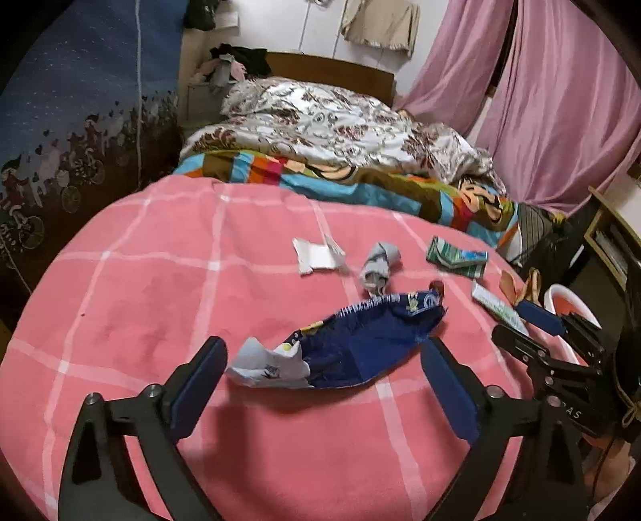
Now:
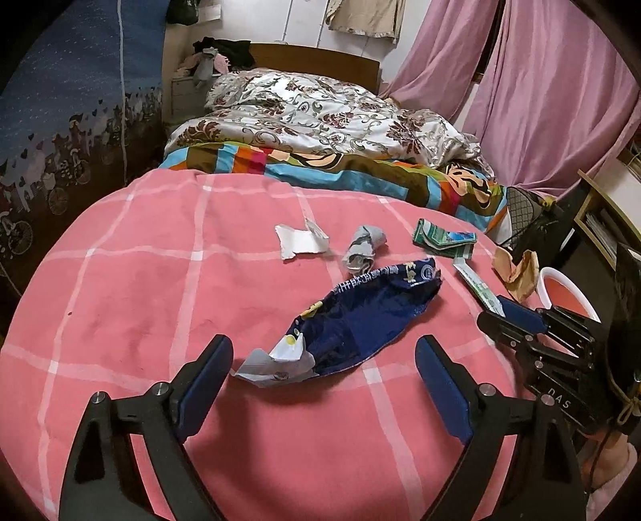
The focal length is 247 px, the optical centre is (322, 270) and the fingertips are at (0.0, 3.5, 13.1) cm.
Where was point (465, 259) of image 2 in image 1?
[476, 277]
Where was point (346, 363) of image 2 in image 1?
[355, 379]
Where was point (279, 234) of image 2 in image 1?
[297, 248]
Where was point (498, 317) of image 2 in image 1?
[512, 331]
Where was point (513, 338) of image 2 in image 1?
[526, 353]
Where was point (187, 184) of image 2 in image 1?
[204, 192]
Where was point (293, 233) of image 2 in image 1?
[310, 247]
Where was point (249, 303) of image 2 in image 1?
[265, 315]
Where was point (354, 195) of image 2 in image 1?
[369, 210]
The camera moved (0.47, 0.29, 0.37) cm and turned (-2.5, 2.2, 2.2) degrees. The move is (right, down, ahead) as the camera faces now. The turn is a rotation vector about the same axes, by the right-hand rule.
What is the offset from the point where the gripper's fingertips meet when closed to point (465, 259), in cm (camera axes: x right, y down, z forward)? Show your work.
Same point in image 1: (476, 277)
Lens distortion: too large to triangulate
Estimated depth ≈ 21.5 cm
Right of the camera ≈ 14.2 cm
Down from the camera ≈ -1.1 cm
Offset = (right, down, depth) - fingertips = (14.2, -1.1, 21.5) - (0.0, 3.5, 13.1) = (14.2, -4.6, 8.4) cm
If I closed now, would that point be between the fingertips? no
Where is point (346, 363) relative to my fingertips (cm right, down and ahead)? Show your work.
Same point in image 1: (355, 379)
Lens distortion: small
Corrected for the turn = (355, 379) rotated by (2.5, -2.2, -2.2) degrees = (349, 365)
Disparity in x = 349 - 346 = 3 px, too small to triangulate
Estimated depth ≈ 13.1 cm
Right of the camera ≈ 1.4 cm
Down from the camera ≈ 5.2 cm
Offset = (right, down, depth) - fingertips = (1.4, 5.2, 13.1) - (0.0, 3.5, 13.1) = (1.4, 1.7, 0.0) cm
If I closed now, would that point be between the fingertips? maybe
